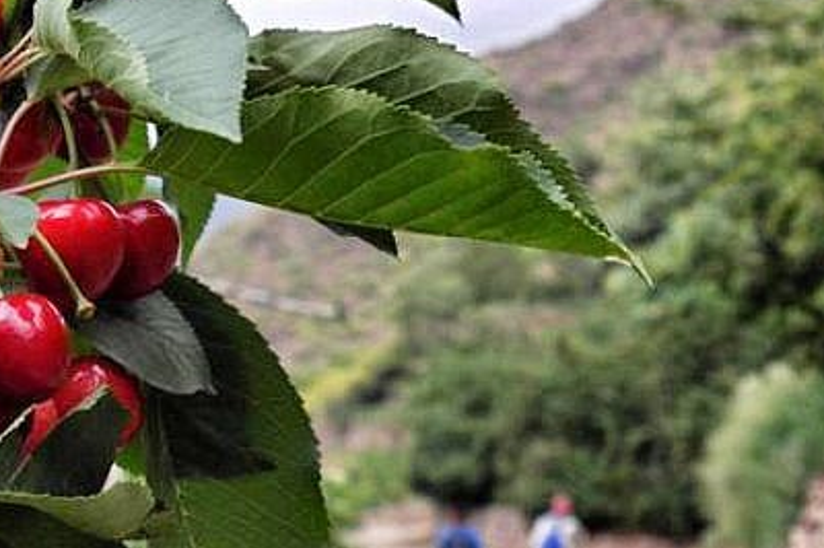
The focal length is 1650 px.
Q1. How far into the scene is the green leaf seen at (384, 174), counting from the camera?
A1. 26.3 cm

